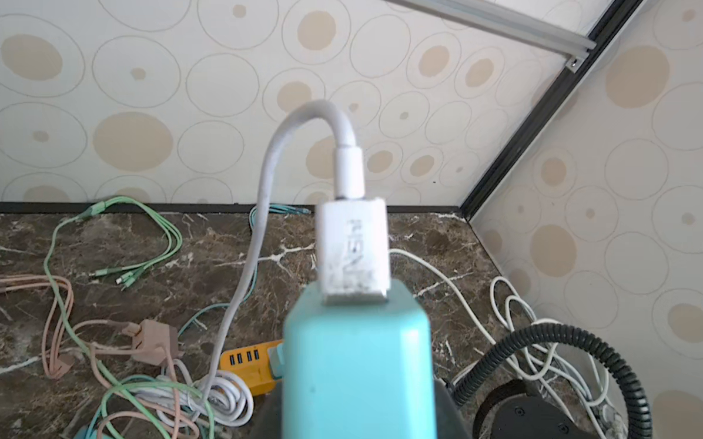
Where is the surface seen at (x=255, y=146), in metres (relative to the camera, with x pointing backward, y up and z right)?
(-0.679, 0.121, -0.166)

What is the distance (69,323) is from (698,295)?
0.911 metres

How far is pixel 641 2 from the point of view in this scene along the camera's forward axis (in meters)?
0.676

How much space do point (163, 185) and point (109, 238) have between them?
0.119m

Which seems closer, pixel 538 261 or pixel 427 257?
pixel 427 257

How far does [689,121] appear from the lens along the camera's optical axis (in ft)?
2.066

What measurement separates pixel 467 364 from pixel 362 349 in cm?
68.7

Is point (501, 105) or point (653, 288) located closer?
point (653, 288)

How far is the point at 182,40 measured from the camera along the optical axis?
0.506m

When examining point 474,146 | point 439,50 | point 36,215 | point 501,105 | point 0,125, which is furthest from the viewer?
point 474,146

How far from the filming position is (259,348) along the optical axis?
0.540 m

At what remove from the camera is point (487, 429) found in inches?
15.44

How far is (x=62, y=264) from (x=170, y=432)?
25.8 centimetres

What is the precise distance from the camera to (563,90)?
79.2 centimetres

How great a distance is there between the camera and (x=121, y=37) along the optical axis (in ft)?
1.570

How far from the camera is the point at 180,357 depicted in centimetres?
52.6

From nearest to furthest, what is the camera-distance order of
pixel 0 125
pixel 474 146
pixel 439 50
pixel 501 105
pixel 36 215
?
1. pixel 0 125
2. pixel 36 215
3. pixel 439 50
4. pixel 501 105
5. pixel 474 146

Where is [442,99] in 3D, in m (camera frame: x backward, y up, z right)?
(-0.742, 0.219, 0.176)

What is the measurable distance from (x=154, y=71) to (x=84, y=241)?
9.74 inches

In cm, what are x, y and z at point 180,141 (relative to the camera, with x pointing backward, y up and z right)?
(-62.0, 11.8, -27.1)

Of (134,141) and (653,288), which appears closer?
(134,141)

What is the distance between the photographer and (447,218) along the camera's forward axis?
0.944 m

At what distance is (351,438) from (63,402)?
519mm
